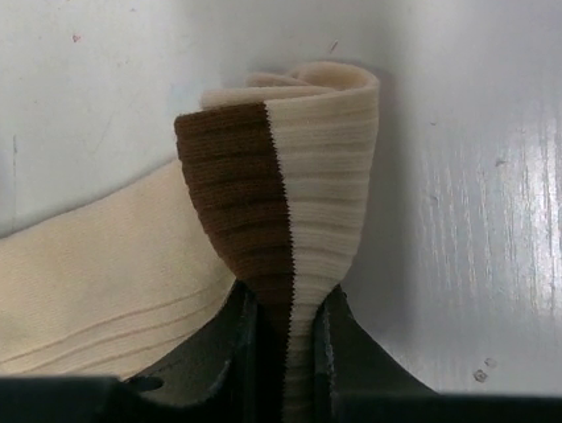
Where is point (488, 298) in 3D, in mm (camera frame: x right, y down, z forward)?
(60, 25, 144)

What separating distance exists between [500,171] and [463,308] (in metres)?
0.041

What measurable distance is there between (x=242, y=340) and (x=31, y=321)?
115 mm

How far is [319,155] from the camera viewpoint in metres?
0.122

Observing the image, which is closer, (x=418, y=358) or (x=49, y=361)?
(x=418, y=358)

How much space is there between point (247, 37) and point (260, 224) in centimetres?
6.0

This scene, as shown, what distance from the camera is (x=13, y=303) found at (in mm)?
180

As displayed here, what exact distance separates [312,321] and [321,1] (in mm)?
86

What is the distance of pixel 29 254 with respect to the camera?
7.02 inches

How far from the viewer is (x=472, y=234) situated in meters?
0.142

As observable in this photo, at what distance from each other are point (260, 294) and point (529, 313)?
0.078 meters

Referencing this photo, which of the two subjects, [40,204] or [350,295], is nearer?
[350,295]

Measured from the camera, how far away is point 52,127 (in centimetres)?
17.5

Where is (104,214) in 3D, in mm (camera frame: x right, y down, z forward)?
(-56, 1, 170)

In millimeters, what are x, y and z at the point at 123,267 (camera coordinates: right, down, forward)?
(-50, 18, 169)

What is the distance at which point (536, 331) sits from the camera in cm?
14.2

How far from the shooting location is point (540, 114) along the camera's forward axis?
0.132 meters

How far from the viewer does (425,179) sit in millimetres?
143

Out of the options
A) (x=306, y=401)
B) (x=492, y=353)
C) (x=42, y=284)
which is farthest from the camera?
(x=42, y=284)

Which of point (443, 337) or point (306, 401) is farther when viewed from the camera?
point (443, 337)

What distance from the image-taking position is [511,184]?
137mm

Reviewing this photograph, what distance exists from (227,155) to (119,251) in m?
0.066

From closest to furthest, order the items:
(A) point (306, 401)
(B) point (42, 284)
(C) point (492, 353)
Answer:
(A) point (306, 401), (C) point (492, 353), (B) point (42, 284)
